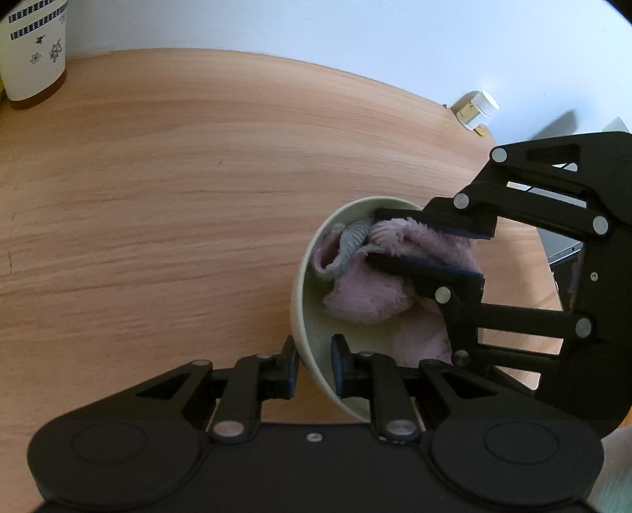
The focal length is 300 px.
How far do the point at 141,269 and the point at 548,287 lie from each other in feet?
1.929

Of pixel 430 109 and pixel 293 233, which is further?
pixel 430 109

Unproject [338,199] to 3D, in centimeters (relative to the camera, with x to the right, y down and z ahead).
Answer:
(1.6, -7.9, 26.9)

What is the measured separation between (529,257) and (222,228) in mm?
470

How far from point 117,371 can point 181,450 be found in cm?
14.7

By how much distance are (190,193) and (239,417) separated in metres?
0.192

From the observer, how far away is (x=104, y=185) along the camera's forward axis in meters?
0.178

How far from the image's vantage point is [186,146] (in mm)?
216

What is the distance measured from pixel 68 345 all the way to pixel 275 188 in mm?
200

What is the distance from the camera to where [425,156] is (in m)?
0.357

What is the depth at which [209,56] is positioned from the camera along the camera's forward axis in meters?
0.256

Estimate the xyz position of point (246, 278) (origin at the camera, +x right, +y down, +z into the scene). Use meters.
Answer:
(-0.053, -0.006, 0.213)

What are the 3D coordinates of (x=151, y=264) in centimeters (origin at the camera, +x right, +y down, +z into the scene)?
(-11.5, -1.4, 18.4)

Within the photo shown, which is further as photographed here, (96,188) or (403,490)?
(96,188)

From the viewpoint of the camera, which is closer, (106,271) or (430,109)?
(106,271)

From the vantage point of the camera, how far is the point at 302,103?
287 mm

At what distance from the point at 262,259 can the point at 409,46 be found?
36.8 cm

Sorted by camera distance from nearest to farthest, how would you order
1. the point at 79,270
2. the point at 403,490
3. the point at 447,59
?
the point at 403,490
the point at 79,270
the point at 447,59

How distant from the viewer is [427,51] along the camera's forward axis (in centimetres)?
32.2

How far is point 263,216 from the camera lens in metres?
0.231

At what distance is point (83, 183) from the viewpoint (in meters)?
0.170

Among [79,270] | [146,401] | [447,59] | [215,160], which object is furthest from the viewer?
[447,59]

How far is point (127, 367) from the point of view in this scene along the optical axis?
16.0cm
